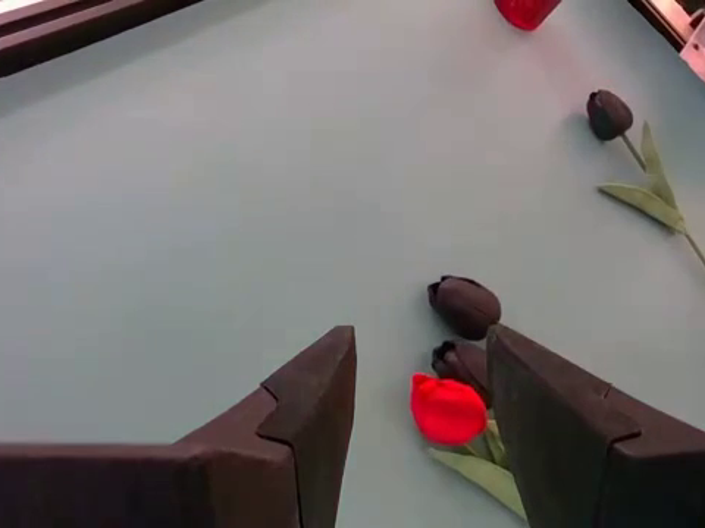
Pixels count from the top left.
* **the spot at (100, 291) ↔ the spot at (677, 62) distance (inches):** 24.2
* **distance between the spot at (398, 321) and the spot at (638, 405) (inches):** 8.9
* **farther of the spot at (517, 82) and the spot at (100, 291):** spot at (517, 82)
